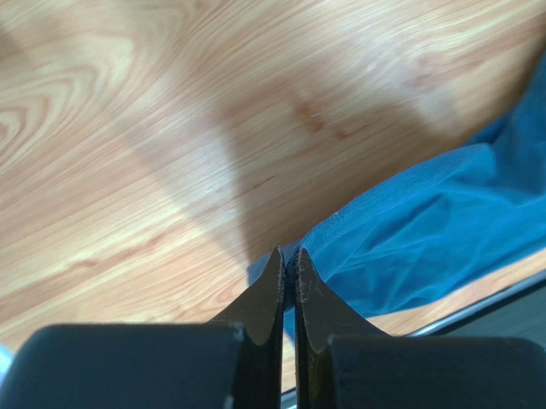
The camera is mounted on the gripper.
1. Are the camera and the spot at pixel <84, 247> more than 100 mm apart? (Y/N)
Y
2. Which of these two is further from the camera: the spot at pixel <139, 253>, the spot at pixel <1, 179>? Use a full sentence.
When the spot at pixel <139, 253> and the spot at pixel <1, 179> are compared by camera distance, the farther is the spot at pixel <139, 253>.
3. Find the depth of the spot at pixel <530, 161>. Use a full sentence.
The range from the camera to the spot at pixel <530, 161> is 300 mm.
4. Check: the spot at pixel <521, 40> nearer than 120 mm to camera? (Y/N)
N
